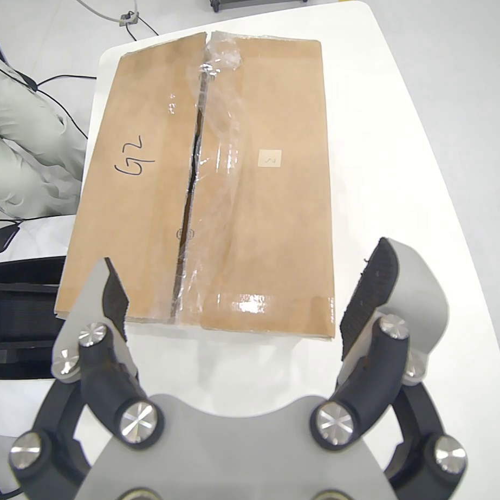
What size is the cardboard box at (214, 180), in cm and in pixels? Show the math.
Real span: about 23.7 cm
Opposite edges: (89, 170), (329, 190)
Span in pixels = sqrt((329 - 89)^2 + (190 - 170)^2) = 241 px
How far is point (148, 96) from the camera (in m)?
0.276
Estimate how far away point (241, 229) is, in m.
0.214
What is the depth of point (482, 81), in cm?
111.4
